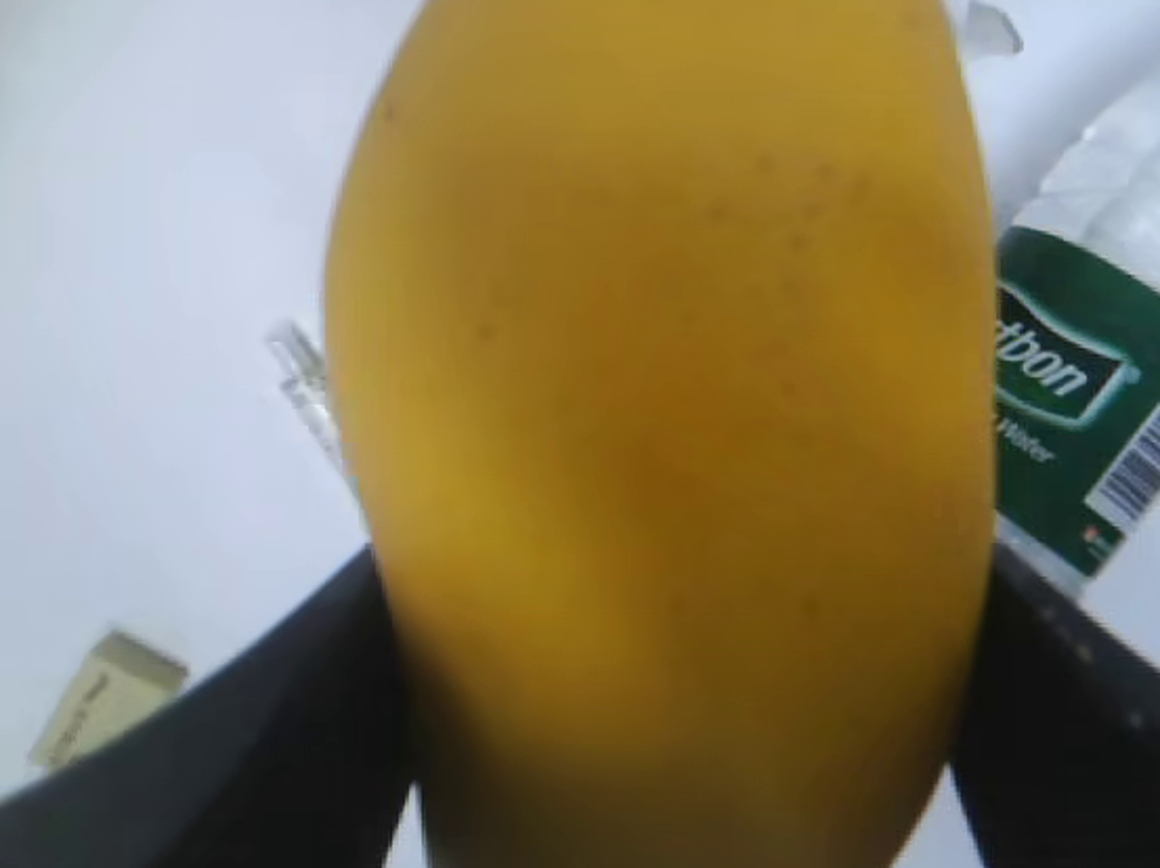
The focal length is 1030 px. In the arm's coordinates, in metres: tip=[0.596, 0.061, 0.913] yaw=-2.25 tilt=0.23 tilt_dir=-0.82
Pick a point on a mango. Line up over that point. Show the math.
Mango: at (661, 378)
Spot straight below the gripper: (680, 608)
Offset right in the image ≈ -0.003 m
Offset up in the image ≈ 0.034 m
Image right, in the arm's axes = (cos(yaw), sin(yaw)) = (cos(-2.25), sin(-2.25)) = (-0.628, -0.778)
Image up, in the arm's axes = (-sin(yaw), cos(yaw)) = (0.778, -0.628)
Move = offset right · image right + offset up · image up = -0.003 · (-0.628, -0.778) + 0.034 · (0.778, -0.628) = (0.028, -0.019) m
Target = tip + move = (0.596, 0.061) + (0.028, -0.019) = (0.624, 0.042) m
Length of the move = √(0.028² + (-0.019)²) = 0.034 m
Lined up to begin with (within 0.02 m)? 0.034 ≥ 0.02, so no
